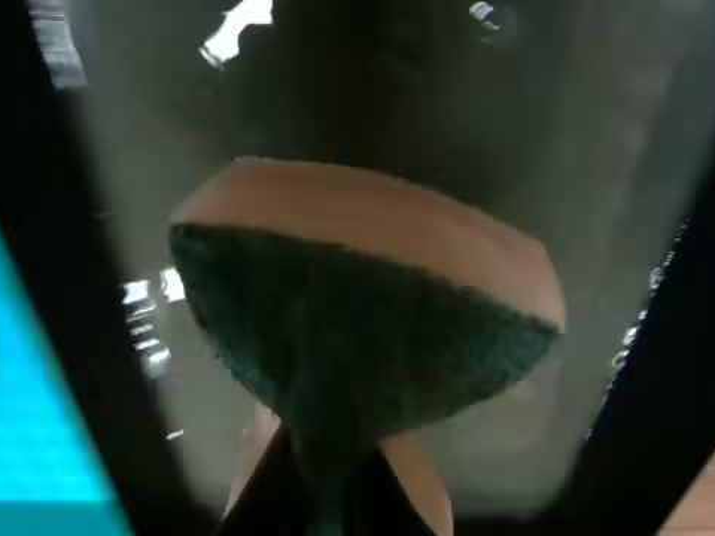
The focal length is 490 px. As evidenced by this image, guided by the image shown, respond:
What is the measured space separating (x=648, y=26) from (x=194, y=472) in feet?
0.745

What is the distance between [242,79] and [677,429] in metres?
0.167

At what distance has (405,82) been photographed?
0.402 ft

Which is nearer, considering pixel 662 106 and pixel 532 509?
pixel 662 106

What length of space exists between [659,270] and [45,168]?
0.186m

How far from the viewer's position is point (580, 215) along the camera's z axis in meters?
0.146

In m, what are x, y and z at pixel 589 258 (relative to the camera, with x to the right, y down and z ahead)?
(0.071, -0.003, 0.155)

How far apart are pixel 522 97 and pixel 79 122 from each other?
0.116 m

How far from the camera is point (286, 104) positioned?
0.124 metres

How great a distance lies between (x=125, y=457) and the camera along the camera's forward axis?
16.9 cm

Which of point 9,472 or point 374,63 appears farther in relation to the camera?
point 9,472

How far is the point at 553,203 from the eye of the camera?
0.143m

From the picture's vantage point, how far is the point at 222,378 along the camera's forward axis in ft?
0.592

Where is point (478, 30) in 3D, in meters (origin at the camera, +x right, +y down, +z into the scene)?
(0.029, -0.056, 0.116)

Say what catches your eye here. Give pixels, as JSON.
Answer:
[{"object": "sponge", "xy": [356, 328]}]

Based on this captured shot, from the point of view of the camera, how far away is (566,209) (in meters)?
0.144

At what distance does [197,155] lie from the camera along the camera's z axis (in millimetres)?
130

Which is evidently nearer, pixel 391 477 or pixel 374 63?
pixel 391 477
